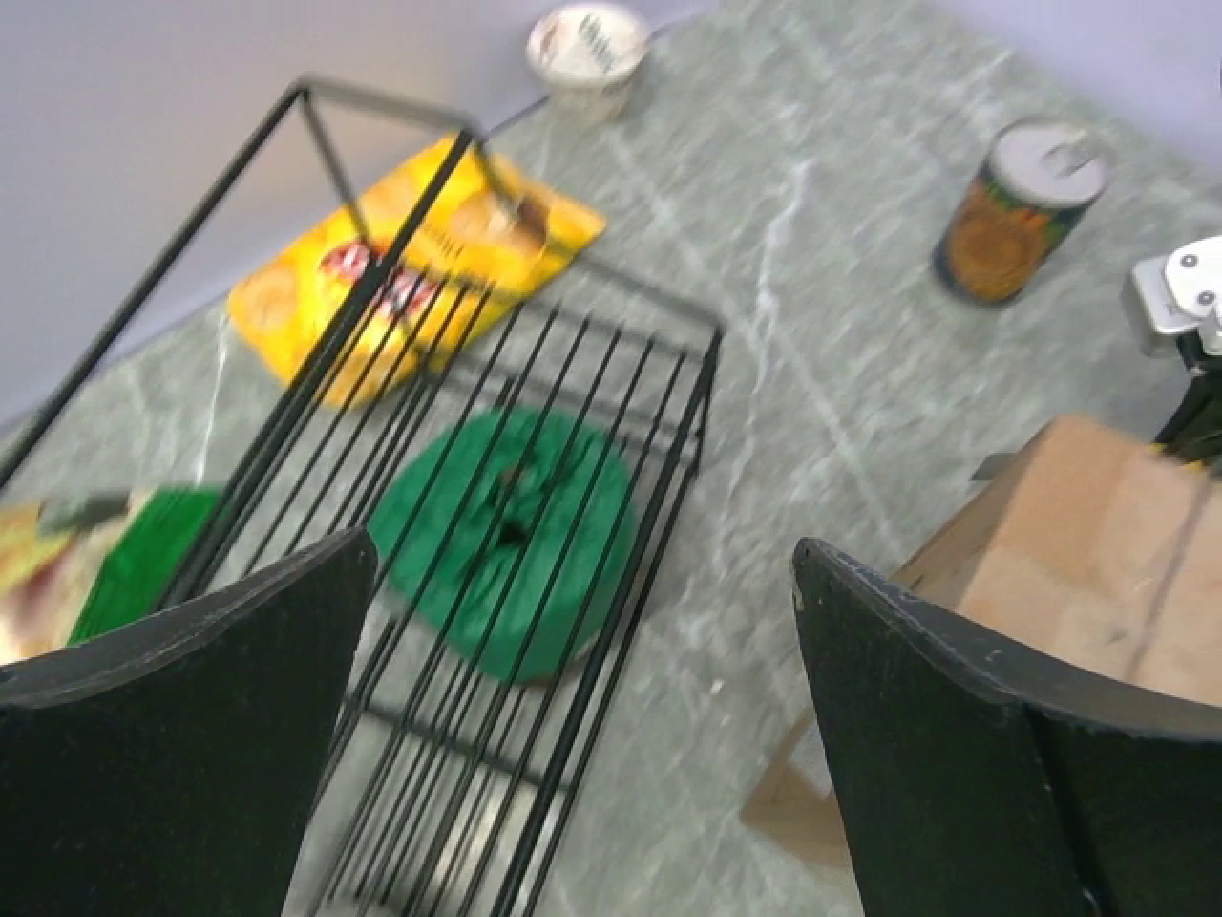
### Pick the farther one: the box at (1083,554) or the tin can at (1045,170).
tin can

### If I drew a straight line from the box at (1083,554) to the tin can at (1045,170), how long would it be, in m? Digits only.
0.331

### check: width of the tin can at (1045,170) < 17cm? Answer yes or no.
Yes.

